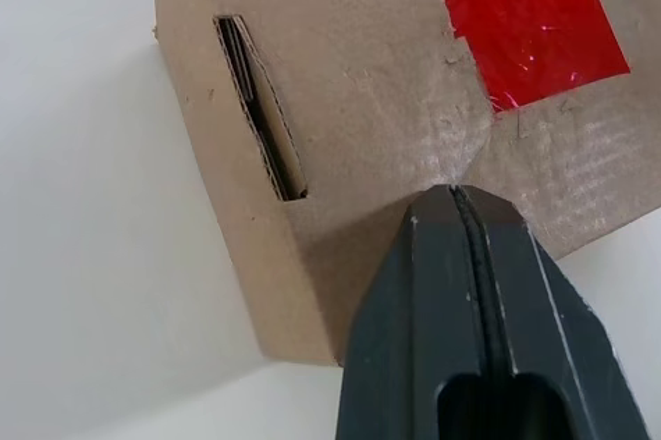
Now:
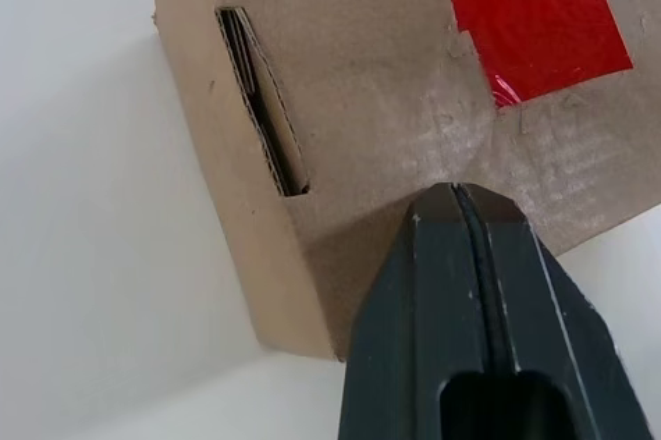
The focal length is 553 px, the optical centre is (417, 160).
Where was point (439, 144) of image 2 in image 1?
[437, 148]
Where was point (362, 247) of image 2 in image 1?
[364, 253]
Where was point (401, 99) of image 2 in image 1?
[403, 108]
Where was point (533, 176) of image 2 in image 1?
[532, 180]
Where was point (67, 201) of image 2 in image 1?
[72, 206]
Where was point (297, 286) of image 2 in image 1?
[299, 291]
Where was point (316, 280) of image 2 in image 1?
[318, 285]
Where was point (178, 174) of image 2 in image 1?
[182, 182]
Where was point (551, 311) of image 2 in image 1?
on the gripper
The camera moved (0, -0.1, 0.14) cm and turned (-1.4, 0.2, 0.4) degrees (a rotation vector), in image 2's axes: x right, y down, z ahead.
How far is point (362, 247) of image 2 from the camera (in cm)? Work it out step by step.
In image 1: (364, 253)
Lens distortion: small
With the camera's turn undone = (364, 253) rotated by (1.4, -0.2, -0.4) degrees = (363, 240)
Disparity in y = 240 − 247 = -7 px, too small to triangulate
Depth ≈ 9.1 cm
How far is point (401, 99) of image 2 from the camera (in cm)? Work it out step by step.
In image 1: (403, 108)
Lens distortion: small
With the camera's turn undone = (403, 108) rotated by (1.4, -0.2, -0.4) degrees = (401, 94)
Disparity in y = 94 − 99 = -5 px, too small to triangulate
Depth ≈ 10.2 cm
